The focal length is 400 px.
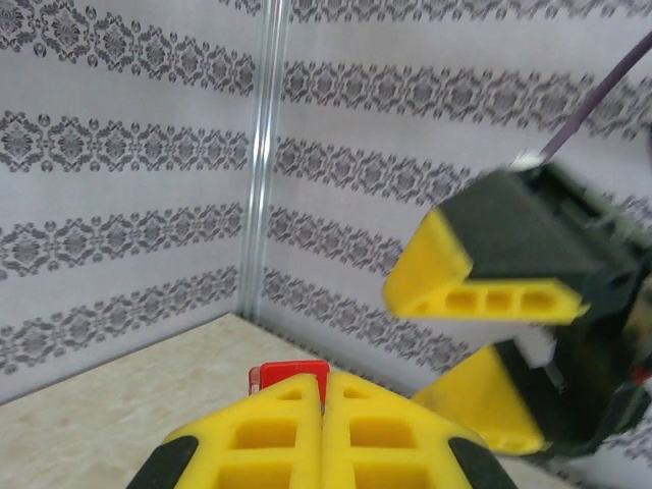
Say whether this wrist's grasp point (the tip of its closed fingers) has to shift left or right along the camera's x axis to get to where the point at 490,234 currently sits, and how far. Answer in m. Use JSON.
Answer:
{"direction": "right", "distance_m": 0.055}

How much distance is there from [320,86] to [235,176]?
0.748ft

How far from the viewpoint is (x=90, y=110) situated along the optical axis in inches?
20.65

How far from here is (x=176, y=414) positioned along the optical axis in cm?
54.7

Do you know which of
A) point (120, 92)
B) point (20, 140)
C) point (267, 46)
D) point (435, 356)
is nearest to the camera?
point (20, 140)

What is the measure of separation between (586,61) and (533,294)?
1.637 feet

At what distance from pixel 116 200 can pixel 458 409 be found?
1.818 feet

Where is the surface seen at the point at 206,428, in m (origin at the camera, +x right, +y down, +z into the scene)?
(-0.019, 0.030, 0.066)

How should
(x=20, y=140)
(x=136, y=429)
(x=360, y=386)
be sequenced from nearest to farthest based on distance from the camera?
(x=360, y=386)
(x=20, y=140)
(x=136, y=429)

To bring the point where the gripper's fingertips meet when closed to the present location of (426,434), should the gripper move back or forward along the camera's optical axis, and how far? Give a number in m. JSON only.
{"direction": "back", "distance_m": 0.029}

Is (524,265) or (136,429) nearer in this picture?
(524,265)

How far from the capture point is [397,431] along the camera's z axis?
7.2cm

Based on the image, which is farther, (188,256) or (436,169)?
(188,256)

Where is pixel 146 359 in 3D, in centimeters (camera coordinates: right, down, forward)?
(-28.4, 18.3, 65.5)

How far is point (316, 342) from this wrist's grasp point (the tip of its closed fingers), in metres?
0.72

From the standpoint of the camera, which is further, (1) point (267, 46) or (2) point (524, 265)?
(1) point (267, 46)

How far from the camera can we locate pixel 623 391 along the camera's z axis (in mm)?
154

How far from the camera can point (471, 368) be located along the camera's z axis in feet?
0.74

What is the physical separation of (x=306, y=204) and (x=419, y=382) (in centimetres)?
37.7

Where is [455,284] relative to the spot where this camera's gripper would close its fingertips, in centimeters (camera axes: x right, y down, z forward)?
(4.3, -2.2, 3.4)

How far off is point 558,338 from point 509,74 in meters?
0.46

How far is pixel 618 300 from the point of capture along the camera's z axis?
122 mm

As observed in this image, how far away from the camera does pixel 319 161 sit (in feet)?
2.38

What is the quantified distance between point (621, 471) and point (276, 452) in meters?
0.69

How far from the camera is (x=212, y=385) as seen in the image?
2.016 ft

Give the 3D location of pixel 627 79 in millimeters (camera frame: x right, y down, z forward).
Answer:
(362, -198, 466)

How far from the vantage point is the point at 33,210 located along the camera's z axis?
1.647ft
